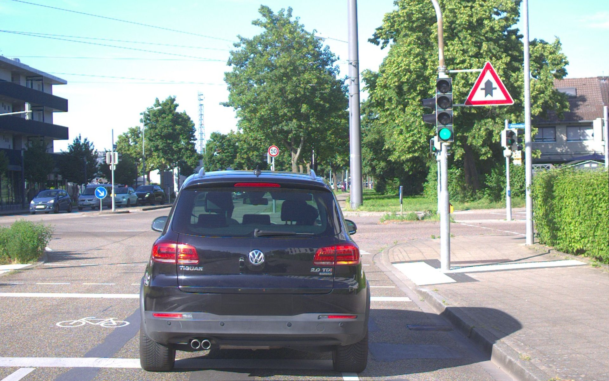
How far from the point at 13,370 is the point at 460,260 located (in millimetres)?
12872

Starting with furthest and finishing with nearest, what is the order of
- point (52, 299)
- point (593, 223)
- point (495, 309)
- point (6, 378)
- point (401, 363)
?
point (593, 223) → point (52, 299) → point (495, 309) → point (401, 363) → point (6, 378)

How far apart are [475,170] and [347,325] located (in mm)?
43263

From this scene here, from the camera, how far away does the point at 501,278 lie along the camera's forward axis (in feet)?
55.2

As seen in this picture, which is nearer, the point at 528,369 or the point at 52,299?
the point at 528,369

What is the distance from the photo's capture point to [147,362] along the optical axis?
27.6 feet

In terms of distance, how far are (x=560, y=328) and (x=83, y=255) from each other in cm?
1389

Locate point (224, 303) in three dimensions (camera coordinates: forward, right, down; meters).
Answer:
(7.89, -0.56, 0.84)

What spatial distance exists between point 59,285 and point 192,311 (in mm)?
8849

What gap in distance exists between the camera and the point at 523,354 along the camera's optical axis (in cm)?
930

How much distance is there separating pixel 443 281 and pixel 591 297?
395 cm

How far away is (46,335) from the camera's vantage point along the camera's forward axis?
36.1ft

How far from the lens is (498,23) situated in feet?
158

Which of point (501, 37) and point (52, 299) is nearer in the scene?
point (52, 299)

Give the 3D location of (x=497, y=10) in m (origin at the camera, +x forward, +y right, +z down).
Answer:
(48.27, 8.68, -7.78)

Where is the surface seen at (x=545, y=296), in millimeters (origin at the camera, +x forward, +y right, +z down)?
(13689, 3055, 1373)

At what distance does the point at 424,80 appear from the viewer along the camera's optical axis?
47.9 metres

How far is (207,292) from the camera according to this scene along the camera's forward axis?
26.2 feet

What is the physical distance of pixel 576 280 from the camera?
51.8ft

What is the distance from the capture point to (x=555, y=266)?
60.5 ft

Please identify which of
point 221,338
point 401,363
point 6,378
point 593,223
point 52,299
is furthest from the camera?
point 593,223

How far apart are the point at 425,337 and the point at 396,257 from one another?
10.4 m

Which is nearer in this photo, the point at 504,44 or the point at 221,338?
the point at 221,338
